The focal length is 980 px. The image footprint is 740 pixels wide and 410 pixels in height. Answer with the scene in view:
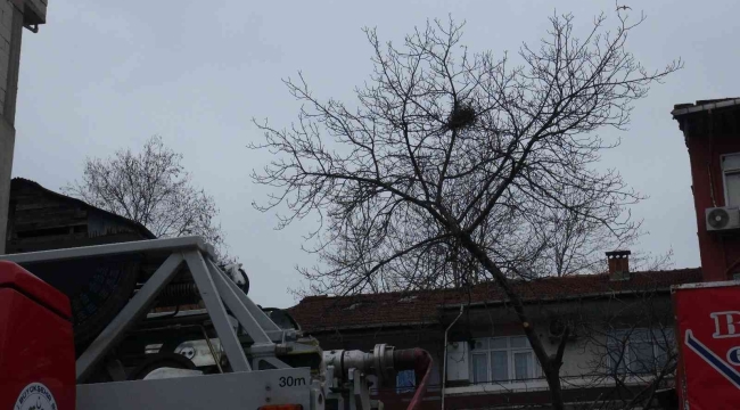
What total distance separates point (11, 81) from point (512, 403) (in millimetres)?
14532

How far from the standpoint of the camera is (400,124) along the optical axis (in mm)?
12172

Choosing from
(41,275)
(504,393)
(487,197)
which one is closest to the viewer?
(41,275)

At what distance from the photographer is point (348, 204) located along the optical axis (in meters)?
12.1

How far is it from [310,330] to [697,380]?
1075cm

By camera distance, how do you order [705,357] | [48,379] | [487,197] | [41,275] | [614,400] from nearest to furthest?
[48,379] → [41,275] → [705,357] → [487,197] → [614,400]

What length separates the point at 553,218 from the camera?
11828 mm

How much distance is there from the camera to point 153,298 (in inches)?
189

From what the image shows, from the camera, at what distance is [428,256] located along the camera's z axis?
11805mm

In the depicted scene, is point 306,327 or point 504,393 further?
point 504,393

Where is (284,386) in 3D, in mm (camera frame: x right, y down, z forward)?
(-367, 776, 4168)

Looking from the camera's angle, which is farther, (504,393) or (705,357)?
(504,393)

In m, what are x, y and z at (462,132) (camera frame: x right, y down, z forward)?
(1.15, -0.90, 12.09)

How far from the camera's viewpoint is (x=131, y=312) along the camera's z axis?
4.77 metres

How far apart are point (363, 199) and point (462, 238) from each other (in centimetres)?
144

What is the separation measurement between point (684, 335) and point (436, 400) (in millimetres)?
15878

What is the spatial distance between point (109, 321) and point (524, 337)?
62.9ft

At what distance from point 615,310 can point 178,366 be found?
15.2m

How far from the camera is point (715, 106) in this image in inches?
879

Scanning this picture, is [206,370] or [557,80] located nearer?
[206,370]

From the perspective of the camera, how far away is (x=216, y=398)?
4.14 meters

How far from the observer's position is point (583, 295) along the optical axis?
60.2ft

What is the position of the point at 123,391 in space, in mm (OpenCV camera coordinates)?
(-1067, 806, 4223)
